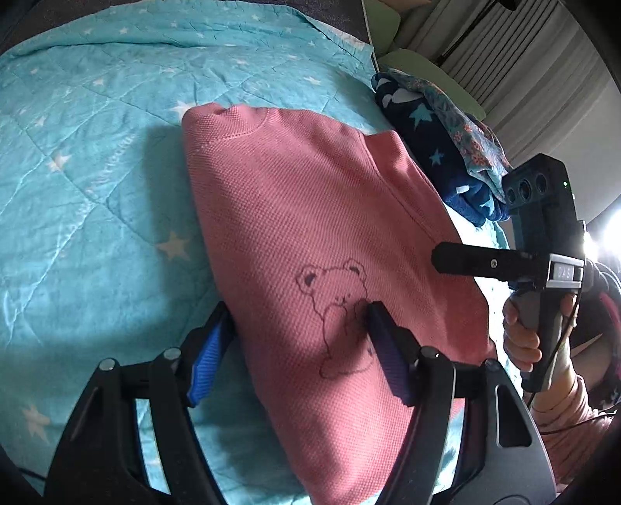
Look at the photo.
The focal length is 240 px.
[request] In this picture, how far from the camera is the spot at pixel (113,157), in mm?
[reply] Maybe 133 mm.
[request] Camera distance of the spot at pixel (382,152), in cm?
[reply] Close to 17.5 cm.
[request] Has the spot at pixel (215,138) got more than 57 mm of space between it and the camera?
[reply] yes
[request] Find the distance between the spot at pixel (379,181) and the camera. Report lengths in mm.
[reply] Looks like 158 mm.
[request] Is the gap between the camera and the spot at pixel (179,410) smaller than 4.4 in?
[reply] yes
